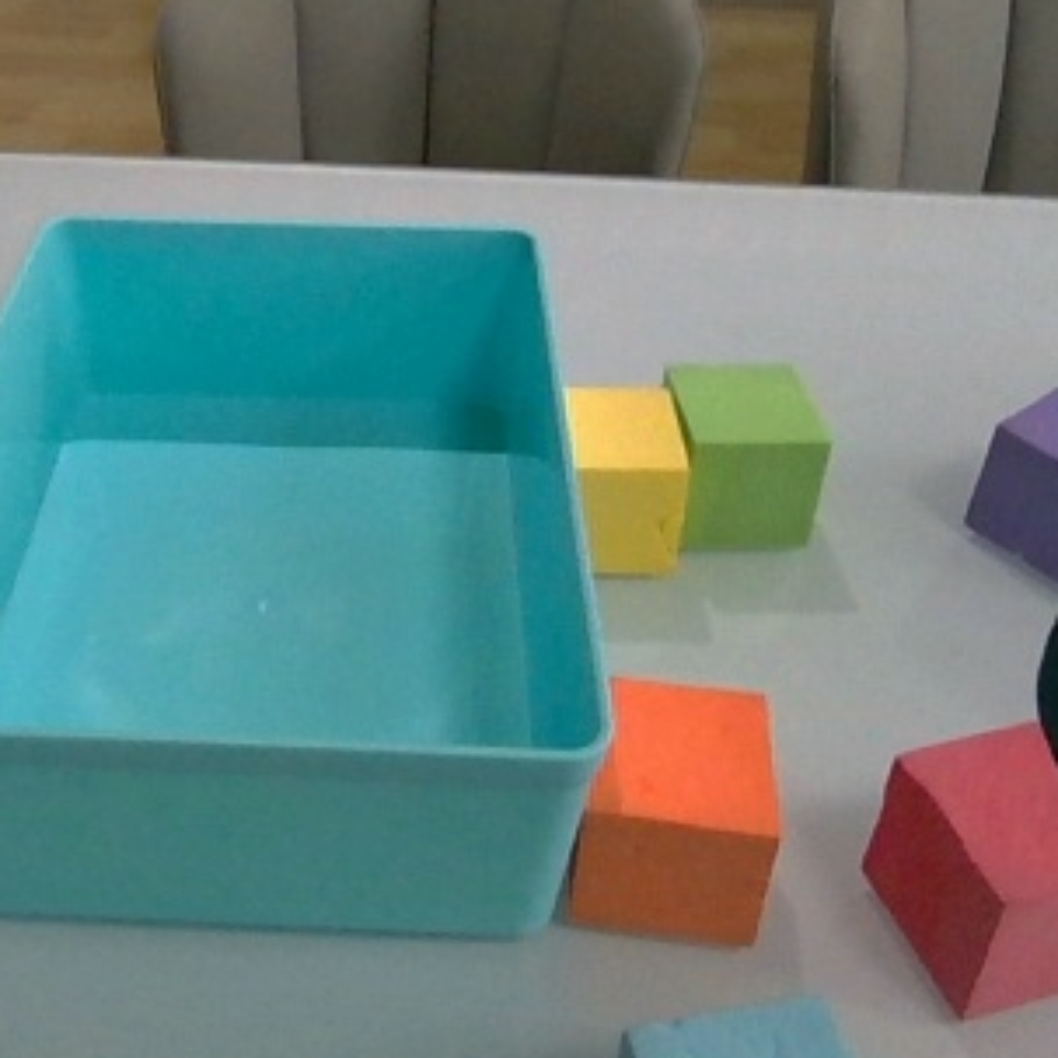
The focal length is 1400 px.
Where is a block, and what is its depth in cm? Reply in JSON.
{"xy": [975, 853], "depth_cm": 41.3}
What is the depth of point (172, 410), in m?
0.71
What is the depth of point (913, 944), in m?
0.45
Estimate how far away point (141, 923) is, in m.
0.46
